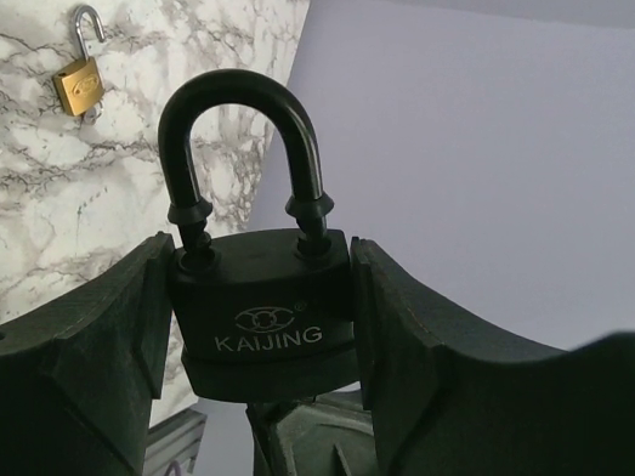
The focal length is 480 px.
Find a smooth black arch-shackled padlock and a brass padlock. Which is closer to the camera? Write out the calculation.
Smooth black arch-shackled padlock: pixel (261, 299), depth ≈ 13.0 cm
Brass padlock: pixel (78, 81), depth ≈ 34.0 cm
Comparison: 13.0 < 34.0
Answer: smooth black arch-shackled padlock
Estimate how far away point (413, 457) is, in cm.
7.9
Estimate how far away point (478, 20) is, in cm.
77.4
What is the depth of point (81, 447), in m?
0.077
